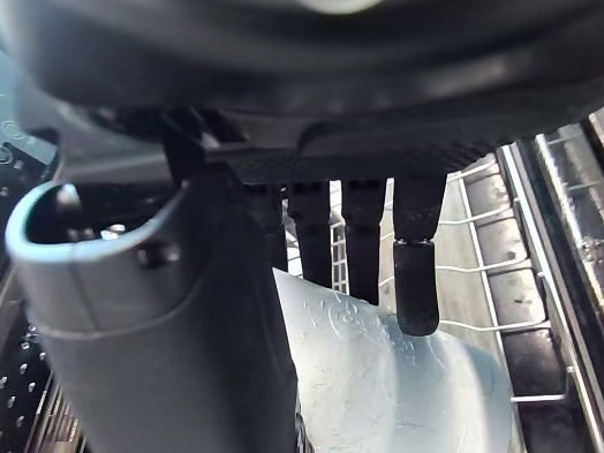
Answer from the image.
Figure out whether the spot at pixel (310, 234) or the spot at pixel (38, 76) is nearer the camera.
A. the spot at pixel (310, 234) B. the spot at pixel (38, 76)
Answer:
B. the spot at pixel (38, 76)
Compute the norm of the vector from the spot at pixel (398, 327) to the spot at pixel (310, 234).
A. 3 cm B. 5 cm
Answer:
B. 5 cm
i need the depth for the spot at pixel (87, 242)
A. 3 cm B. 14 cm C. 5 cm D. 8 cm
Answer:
C. 5 cm
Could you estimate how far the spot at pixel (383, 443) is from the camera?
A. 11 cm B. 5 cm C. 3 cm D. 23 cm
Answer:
A. 11 cm
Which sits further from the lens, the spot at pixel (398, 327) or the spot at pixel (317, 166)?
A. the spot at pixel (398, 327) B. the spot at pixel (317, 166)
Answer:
A. the spot at pixel (398, 327)
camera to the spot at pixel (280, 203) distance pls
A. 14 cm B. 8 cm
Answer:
A. 14 cm
